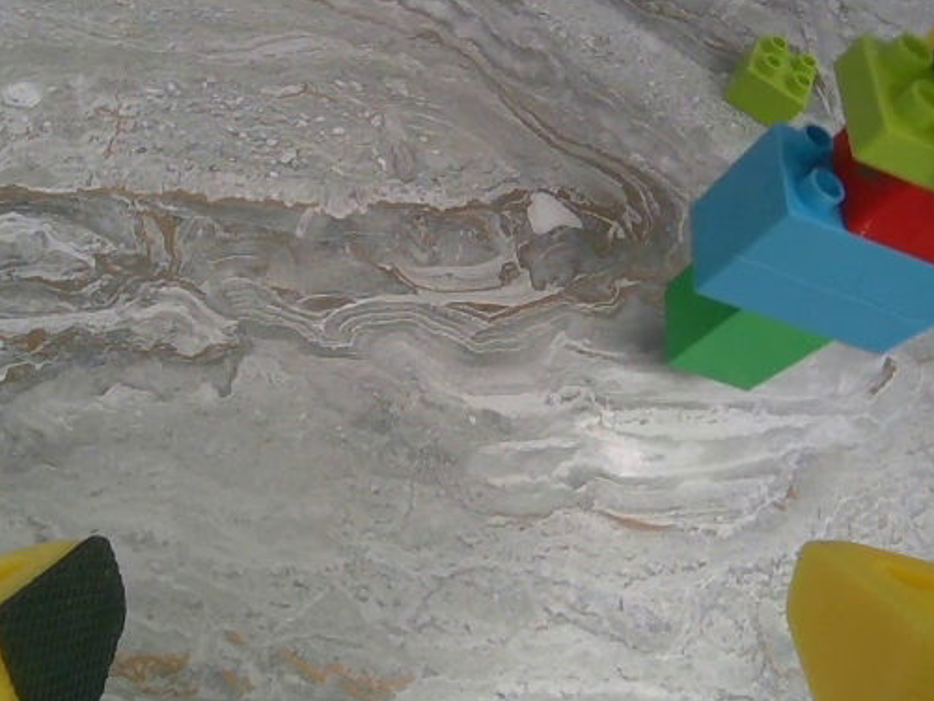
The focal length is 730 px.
Does the lime-green studded plastic brick at (x=772, y=81) come in wider than 7 centimeters?
no

Suppose the blue block at (x=776, y=254) doesn't move. Would the lime-green studded plastic brick at (x=772, y=81) have to travel farther from the camera or closer to the camera to reach it?
closer

vertically in the picture, does the green brick at (x=726, y=343) go down or up to reach the lime-green studded plastic brick at (x=772, y=81)?
up

The lime-green studded plastic brick at (x=772, y=81) won't move. To reach it, does the blue block at (x=776, y=254) go up or down in the image?
up

right or left: to end up in the horizontal centre of the frame, which way does the lime-green studded plastic brick at (x=772, y=81) move?
left

